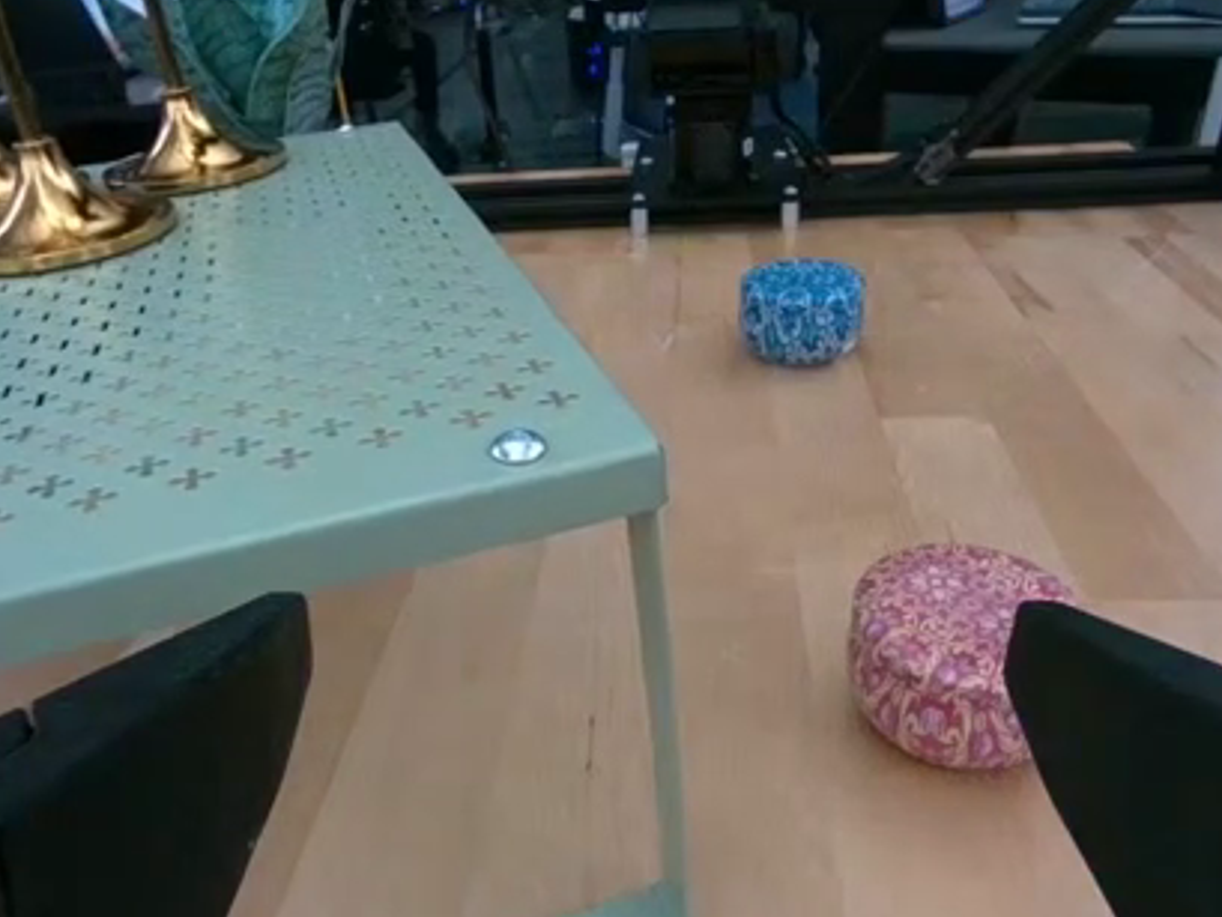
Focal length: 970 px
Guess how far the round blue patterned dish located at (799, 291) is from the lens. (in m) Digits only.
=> 0.487
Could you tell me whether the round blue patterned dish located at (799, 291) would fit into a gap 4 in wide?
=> Yes.
